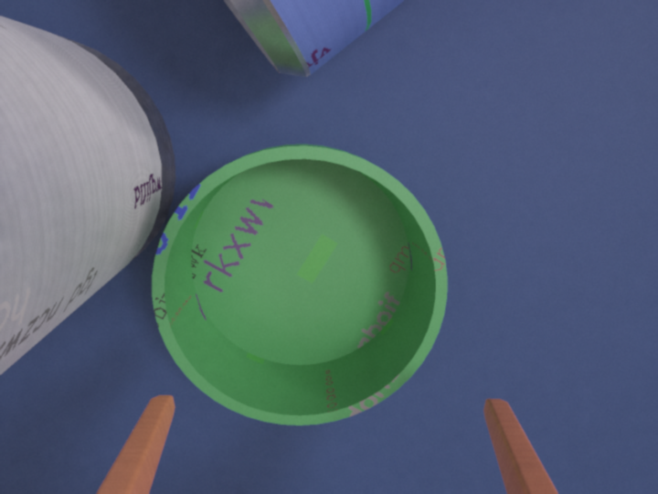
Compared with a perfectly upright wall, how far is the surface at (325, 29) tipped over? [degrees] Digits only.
25
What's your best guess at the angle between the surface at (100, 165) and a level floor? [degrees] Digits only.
90
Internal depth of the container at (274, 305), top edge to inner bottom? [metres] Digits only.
0.024
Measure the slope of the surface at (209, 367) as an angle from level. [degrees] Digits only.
89
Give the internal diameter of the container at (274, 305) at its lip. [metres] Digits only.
0.064
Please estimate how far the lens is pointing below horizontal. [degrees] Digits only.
75
